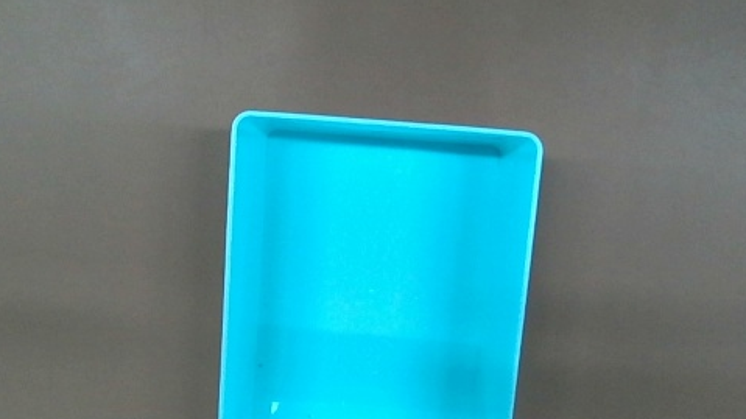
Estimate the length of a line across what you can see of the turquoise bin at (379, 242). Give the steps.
True size ≈ 24.5 cm
Opposite edges: (225, 301), (522, 324)
Apparent size = √((522 − 225)² + (324 − 301)²) = 298 px
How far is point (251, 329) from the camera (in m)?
0.564
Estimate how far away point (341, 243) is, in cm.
58.0
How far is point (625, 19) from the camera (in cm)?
55.1
